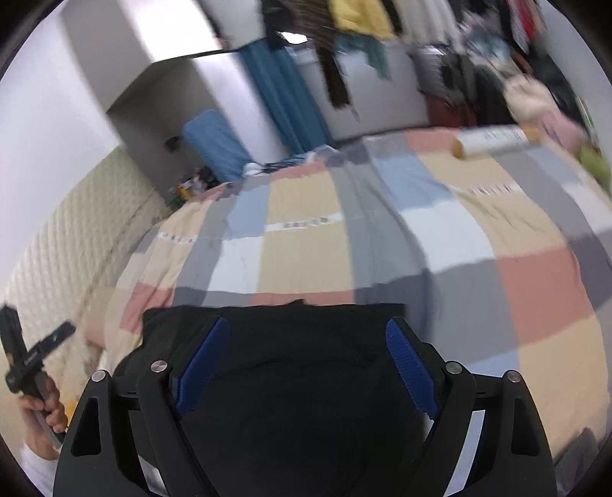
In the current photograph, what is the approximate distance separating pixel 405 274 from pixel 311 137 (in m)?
1.86

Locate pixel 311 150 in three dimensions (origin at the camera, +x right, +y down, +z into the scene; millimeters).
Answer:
(59, -945, 1989)

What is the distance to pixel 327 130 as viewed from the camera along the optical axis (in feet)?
6.32

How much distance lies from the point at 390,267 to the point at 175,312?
434 mm

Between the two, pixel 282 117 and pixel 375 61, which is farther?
pixel 282 117

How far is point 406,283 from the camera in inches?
15.56

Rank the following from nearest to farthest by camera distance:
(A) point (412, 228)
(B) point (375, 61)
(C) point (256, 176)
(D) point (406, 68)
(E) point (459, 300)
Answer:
(E) point (459, 300) → (A) point (412, 228) → (C) point (256, 176) → (B) point (375, 61) → (D) point (406, 68)

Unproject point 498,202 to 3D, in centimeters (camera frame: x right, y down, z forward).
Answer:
(46.5, -12.5, 41.1)

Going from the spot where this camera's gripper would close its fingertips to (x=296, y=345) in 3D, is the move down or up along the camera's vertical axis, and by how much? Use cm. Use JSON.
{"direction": "down", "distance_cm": 8.3}

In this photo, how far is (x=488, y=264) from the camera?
0.34 meters

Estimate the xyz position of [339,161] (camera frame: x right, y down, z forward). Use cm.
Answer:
(11.6, -31.2, 74.5)

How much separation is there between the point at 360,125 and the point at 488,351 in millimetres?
2141

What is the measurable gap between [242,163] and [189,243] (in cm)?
63.6

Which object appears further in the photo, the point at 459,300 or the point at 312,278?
the point at 312,278

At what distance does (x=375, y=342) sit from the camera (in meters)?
0.28

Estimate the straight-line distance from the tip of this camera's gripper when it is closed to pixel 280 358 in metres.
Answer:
0.19

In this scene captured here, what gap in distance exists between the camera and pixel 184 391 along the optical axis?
62 millimetres

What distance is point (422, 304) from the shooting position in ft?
1.16

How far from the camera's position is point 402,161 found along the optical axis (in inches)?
25.10

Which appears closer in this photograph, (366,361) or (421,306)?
(366,361)

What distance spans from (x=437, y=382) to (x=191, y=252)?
2.668ft

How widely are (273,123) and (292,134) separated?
0.20 metres

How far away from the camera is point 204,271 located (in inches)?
26.21

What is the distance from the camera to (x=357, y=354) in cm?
27.3

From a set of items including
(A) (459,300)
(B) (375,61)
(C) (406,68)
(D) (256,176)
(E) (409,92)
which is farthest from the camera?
(E) (409,92)

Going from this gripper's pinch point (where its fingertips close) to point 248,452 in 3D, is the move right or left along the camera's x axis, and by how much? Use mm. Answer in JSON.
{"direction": "left", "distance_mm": 70}

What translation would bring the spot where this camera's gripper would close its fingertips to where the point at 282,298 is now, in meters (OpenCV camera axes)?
(-0.050, 0.062, 0.385)
